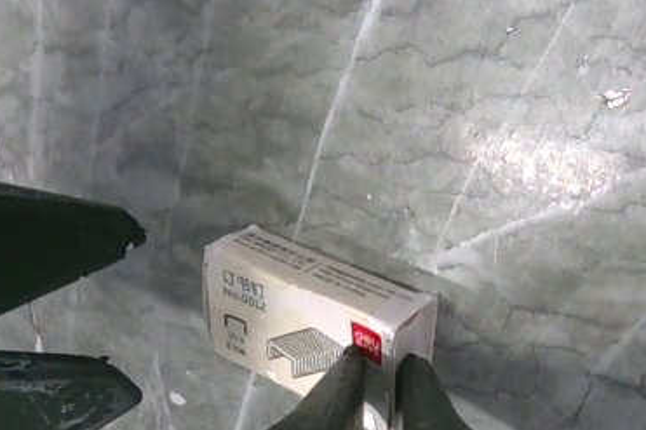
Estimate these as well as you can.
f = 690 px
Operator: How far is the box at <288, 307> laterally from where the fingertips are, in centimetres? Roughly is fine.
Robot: left 2 centimetres
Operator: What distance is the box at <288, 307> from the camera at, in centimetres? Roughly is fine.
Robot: around 15 centimetres
